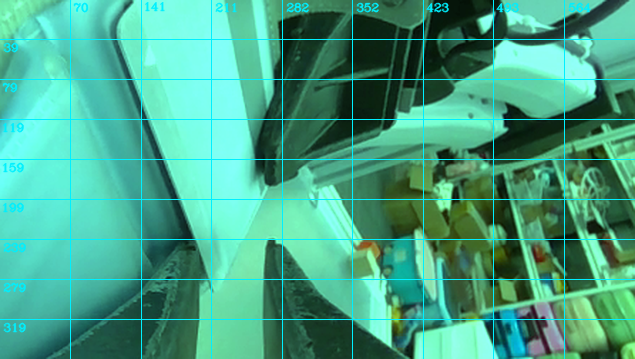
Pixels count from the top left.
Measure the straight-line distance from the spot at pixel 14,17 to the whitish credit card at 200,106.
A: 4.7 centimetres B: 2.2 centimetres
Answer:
A
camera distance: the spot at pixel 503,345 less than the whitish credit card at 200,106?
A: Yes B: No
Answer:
B
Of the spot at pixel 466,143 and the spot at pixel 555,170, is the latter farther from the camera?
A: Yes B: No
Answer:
A
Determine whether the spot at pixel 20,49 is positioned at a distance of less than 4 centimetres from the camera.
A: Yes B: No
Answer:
B
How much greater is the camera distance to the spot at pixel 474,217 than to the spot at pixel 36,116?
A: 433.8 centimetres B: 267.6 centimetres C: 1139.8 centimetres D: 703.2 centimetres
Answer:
A
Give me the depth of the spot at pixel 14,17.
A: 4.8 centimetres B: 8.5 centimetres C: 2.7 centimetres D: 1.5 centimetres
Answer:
B
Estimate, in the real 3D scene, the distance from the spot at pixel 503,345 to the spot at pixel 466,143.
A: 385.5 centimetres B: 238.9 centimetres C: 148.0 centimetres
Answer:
A
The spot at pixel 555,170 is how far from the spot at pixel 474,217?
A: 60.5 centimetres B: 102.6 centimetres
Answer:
B
